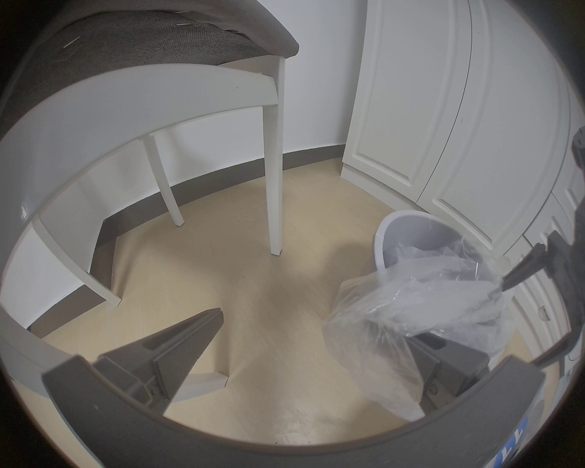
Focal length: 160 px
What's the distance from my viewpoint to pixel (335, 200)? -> About 25.2 in.
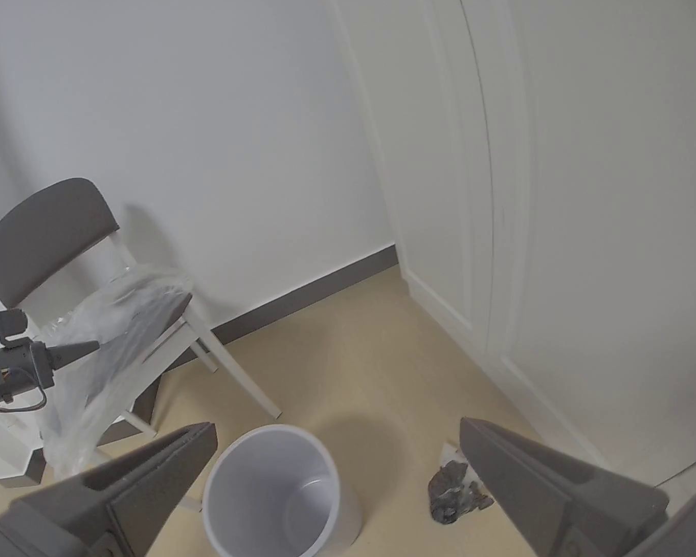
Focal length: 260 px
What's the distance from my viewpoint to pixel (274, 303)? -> About 39.0 in.
